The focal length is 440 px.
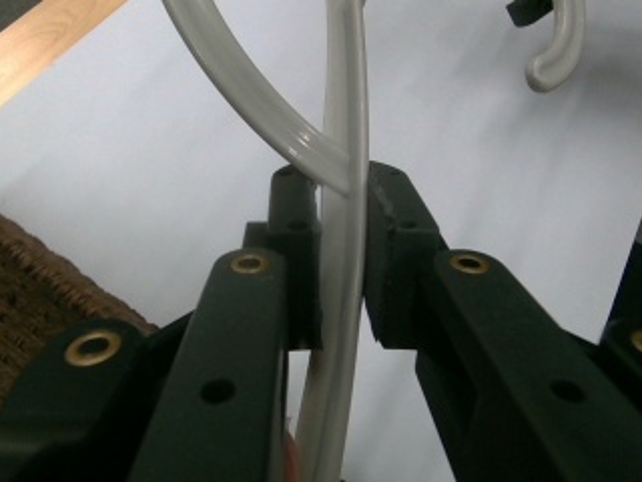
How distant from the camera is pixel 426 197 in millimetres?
341

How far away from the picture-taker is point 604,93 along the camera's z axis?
0.393 m

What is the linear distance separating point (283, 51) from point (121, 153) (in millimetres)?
176

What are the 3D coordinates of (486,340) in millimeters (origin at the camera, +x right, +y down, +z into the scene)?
(23, 14, 62)

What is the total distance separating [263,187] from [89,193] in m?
0.134

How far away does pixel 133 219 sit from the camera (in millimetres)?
321

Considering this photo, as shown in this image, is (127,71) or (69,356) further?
(127,71)

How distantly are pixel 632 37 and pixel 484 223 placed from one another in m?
0.272

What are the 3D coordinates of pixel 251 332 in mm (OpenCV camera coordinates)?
(-10, 13, 63)

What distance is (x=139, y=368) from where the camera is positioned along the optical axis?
0.063 meters

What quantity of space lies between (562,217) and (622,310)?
0.366 ft

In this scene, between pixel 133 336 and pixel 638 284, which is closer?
pixel 133 336

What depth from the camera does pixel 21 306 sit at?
0.936 ft

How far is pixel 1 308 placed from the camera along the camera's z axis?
0.284 meters

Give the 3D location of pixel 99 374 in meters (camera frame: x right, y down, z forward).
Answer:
(-0.030, 0.018, 0.058)

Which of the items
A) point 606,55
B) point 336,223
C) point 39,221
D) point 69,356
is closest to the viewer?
point 69,356

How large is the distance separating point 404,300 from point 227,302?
1.47 inches

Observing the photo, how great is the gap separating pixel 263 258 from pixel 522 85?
1.287 feet

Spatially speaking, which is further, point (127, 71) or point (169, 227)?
point (127, 71)

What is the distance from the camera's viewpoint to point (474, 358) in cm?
6.4

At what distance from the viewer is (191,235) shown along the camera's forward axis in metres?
0.317

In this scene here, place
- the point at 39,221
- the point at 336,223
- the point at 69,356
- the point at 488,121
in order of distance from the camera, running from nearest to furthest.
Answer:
1. the point at 69,356
2. the point at 336,223
3. the point at 39,221
4. the point at 488,121

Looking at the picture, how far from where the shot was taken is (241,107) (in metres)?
0.094
